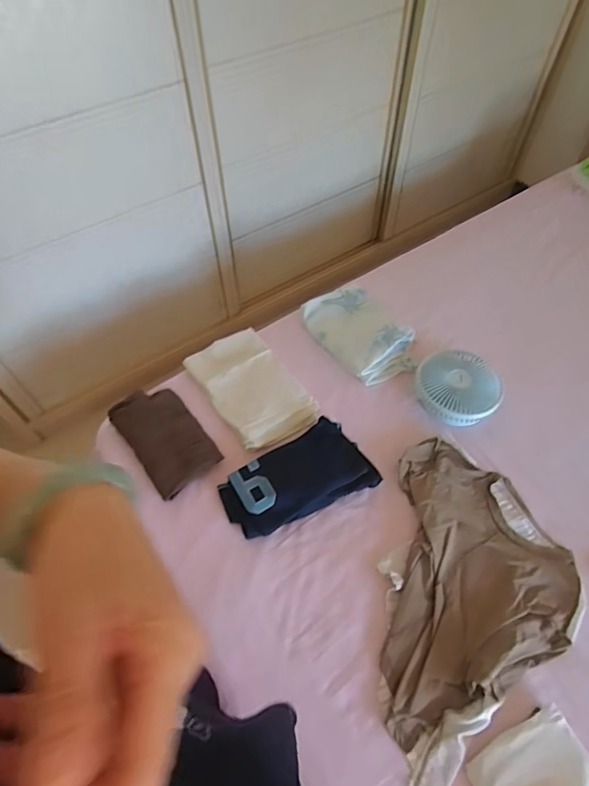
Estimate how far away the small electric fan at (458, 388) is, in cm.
103.4
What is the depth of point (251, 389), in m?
1.053
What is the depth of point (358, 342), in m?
1.122
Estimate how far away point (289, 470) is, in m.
0.908
